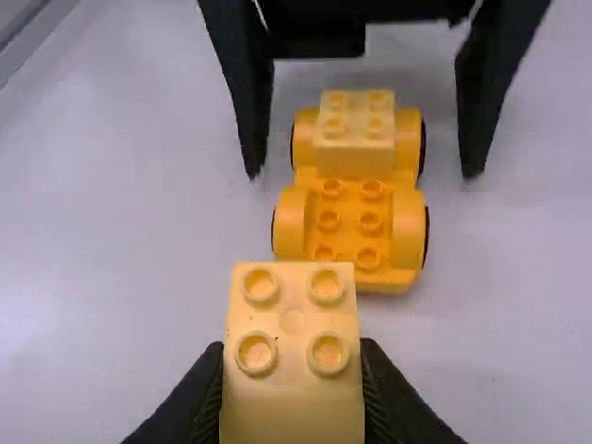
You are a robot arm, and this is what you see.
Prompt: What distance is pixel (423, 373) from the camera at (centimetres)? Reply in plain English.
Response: The range from the camera to pixel (423, 373) is 13.3 centimetres.

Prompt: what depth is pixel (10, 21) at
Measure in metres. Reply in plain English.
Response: Looking through the camera, pixel (10, 21) is about 0.280 metres away.

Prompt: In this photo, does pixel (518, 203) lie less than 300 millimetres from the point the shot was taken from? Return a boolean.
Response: true

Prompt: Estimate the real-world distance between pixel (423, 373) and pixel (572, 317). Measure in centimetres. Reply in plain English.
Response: The actual distance between pixel (423, 373) and pixel (572, 317) is close to 6.1 centimetres.

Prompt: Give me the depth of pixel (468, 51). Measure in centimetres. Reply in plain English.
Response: The camera is separated from pixel (468, 51) by 17.4 centimetres.

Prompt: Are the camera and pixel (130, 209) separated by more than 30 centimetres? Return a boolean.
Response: false

